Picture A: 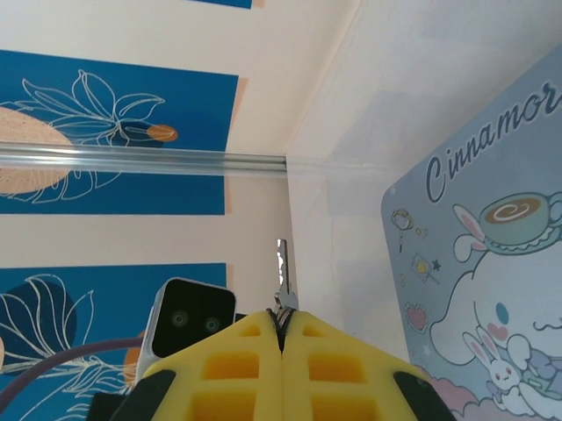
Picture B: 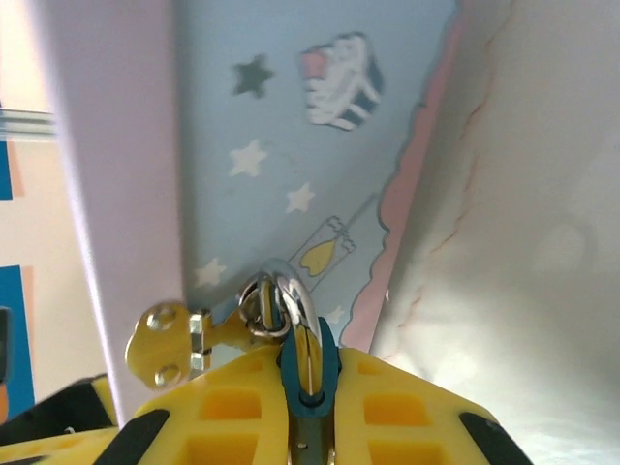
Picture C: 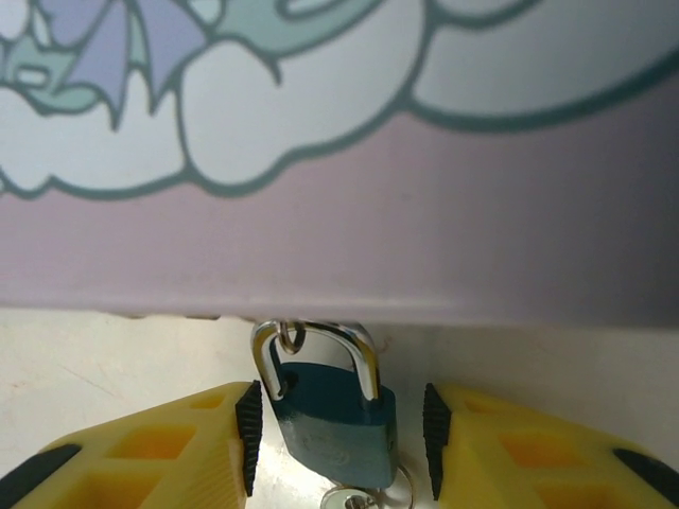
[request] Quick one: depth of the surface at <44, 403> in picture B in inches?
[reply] About 8.8 inches.
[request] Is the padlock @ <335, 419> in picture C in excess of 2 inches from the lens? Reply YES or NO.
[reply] YES.
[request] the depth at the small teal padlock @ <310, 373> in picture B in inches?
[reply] About 2.8 inches.
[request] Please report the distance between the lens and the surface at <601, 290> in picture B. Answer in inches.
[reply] About 3.1 inches.
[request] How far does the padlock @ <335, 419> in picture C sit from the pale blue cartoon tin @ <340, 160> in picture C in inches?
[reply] About 2.0 inches.
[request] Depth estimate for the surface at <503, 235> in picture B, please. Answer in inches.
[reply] About 3.8 inches.
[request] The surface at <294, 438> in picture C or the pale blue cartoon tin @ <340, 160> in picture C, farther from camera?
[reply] The surface at <294, 438> in picture C.
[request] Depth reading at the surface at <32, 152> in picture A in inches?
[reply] About 27.7 inches.
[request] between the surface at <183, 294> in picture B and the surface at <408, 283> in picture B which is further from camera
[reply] The surface at <408, 283> in picture B.
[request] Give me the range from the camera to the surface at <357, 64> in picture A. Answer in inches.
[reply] About 16.8 inches.
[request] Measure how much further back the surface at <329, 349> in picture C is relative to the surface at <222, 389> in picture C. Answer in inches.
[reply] About 0.8 inches.
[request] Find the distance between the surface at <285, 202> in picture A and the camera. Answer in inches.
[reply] About 32.2 inches.
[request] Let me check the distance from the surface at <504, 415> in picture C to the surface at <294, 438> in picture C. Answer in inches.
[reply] About 1.6 inches.
